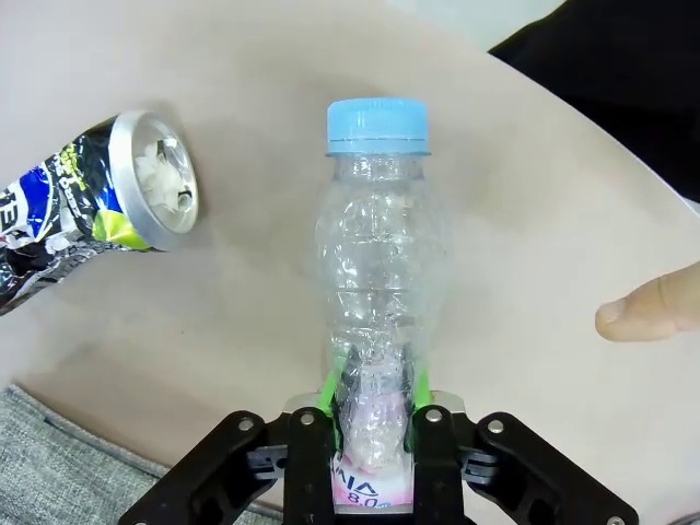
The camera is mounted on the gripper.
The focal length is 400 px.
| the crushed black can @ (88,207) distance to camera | 10.3 cm |
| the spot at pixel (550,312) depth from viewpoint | 18.0 cm |
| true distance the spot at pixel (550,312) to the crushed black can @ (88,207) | 20.0 cm |
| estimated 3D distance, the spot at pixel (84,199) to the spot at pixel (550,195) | 18.1 cm |
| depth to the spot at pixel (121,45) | 12.4 cm |
